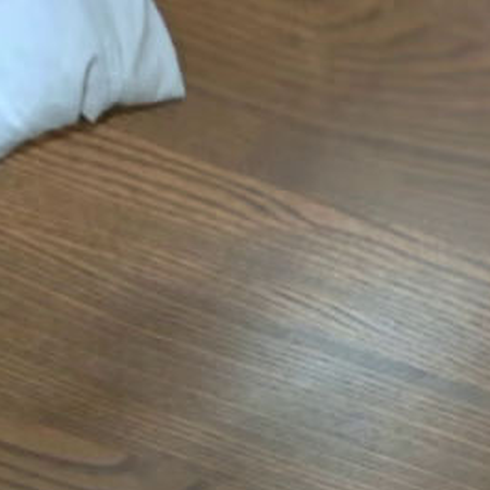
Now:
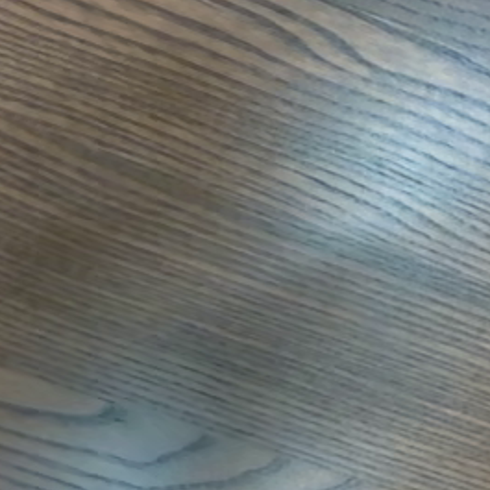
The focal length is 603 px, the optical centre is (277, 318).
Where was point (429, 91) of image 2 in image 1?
[348, 236]
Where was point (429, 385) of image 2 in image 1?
[365, 436]
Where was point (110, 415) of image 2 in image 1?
[128, 465]
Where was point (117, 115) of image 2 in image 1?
[148, 252]
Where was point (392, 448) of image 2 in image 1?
[342, 487]
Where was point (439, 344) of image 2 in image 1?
[369, 405]
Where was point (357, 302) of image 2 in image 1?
[310, 375]
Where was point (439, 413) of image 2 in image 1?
[374, 458]
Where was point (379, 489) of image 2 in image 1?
out of view
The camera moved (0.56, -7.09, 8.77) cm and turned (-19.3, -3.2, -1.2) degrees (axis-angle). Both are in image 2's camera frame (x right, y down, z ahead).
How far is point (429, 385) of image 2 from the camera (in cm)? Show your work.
Match in image 1: (365, 436)
Lens distortion: small
Without the rotation = (365, 436) rotated by (19.3, 3.2, 1.2) degrees = (399, 233)
Disparity in y = 233 - 385 = -152 px
Pixels from centre = 233 - 318 = -85 px
Depth = (focal length * move down - pixels from centre * move ahead) / disparity = (603 * (-7.09) - (-85) * 8.77) / (-152) = (-4275.27 - (-745.45)) / (-152) = -3529.82 / (-152) = 23.2 cm
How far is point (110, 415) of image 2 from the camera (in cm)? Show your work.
Match in image 1: (128, 465)
Lens distortion: small
Without the rotation = (128, 465) rotated by (19.3, 3.2, 1.2) degrees = (166, 256)
Disparity in y = 256 - 415 = -159 px
Pixels from centre = 256 - 318 = -62 px
Depth = (focal length * move down - pixels from centre * move ahead) / disparity = (603 * (-7.09) - (-62) * 8.77) / (-159) = (-4275.27 - (-543.74)) / (-159) = -3731.53 / (-159) = 23.5 cm
